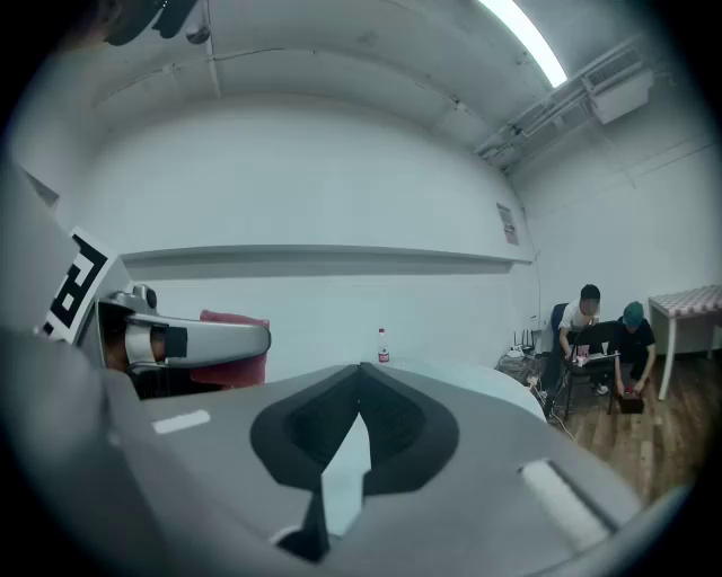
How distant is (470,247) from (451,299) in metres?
0.517

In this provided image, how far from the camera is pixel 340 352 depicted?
3.462 feet

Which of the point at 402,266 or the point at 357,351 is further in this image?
the point at 402,266

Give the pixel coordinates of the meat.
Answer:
(251, 372)

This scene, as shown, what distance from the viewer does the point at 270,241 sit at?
85.6cm

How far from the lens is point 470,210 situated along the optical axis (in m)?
1.512

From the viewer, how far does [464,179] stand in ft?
5.200

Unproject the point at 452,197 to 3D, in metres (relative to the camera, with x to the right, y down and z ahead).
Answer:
(0.890, -0.845, 1.438)

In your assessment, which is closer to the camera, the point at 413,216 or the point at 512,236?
the point at 413,216

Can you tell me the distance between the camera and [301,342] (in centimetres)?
99.0

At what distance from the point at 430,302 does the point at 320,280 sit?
0.889 metres

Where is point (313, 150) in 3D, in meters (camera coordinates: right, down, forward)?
(-0.348, -0.970, 1.021)

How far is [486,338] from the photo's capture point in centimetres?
153.8

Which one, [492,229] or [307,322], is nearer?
[307,322]

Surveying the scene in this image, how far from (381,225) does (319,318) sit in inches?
28.77

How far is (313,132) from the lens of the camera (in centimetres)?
104.2

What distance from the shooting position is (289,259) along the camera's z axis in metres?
1.038

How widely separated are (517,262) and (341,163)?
96.69 inches
